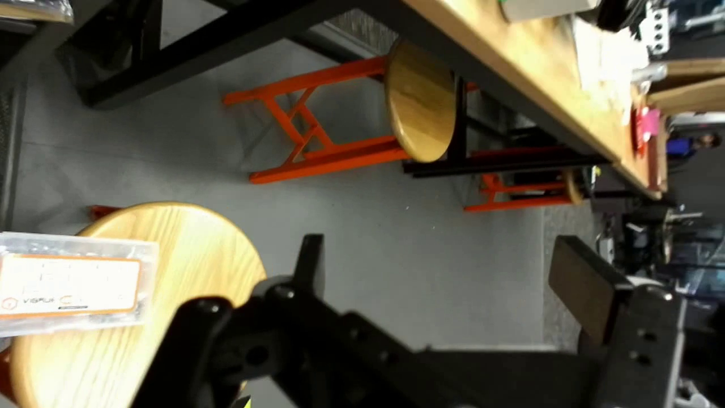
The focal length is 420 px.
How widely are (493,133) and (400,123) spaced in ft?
4.999

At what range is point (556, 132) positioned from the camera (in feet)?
3.661

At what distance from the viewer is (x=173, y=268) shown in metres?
0.555

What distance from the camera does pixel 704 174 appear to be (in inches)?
175.64

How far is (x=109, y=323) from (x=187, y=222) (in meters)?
0.152

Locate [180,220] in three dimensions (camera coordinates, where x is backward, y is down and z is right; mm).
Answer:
(-562, 22, -247)

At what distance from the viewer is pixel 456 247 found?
2333mm

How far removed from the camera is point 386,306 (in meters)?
1.866

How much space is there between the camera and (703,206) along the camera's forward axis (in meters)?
4.482

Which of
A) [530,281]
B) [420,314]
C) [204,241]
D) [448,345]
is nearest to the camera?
[204,241]

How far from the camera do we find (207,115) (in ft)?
4.176

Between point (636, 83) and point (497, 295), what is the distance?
4.901 ft

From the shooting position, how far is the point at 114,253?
0.498 m

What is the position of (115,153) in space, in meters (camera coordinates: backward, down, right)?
(-1.080, -0.130, -0.643)

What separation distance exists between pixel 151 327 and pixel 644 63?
200.7 centimetres

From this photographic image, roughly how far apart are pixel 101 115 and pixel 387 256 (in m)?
1.227

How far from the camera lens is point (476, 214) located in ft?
8.257

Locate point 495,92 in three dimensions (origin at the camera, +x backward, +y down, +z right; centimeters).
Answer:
(-81.2, -21.9, 25.8)

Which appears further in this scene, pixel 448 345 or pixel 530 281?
pixel 530 281

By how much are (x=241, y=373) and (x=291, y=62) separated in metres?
1.527

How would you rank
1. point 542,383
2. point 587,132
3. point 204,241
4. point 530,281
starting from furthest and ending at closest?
point 530,281 → point 587,132 → point 204,241 → point 542,383

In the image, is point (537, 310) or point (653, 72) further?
point (537, 310)

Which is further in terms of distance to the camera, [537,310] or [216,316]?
[537,310]
